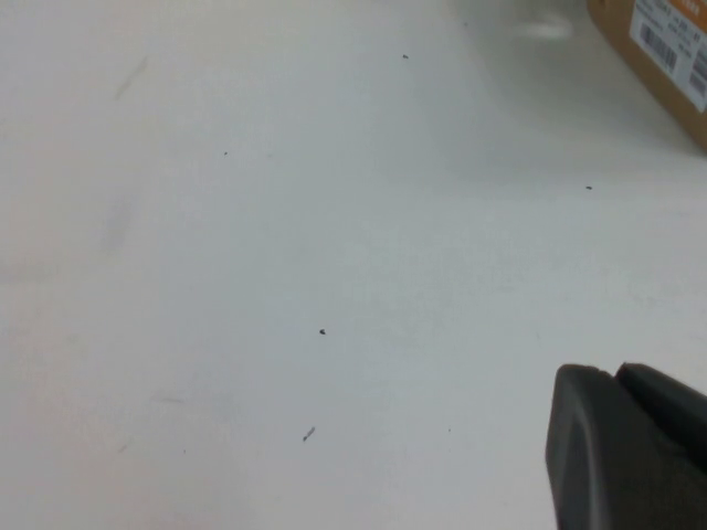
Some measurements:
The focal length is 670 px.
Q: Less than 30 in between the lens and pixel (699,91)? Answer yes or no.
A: yes
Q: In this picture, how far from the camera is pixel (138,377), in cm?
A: about 27.8 cm
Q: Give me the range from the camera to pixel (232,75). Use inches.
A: about 18.3 in
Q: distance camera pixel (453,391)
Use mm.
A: about 265 mm
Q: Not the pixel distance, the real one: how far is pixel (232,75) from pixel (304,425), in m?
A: about 0.293 m
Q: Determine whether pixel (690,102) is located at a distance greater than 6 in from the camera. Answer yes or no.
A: yes
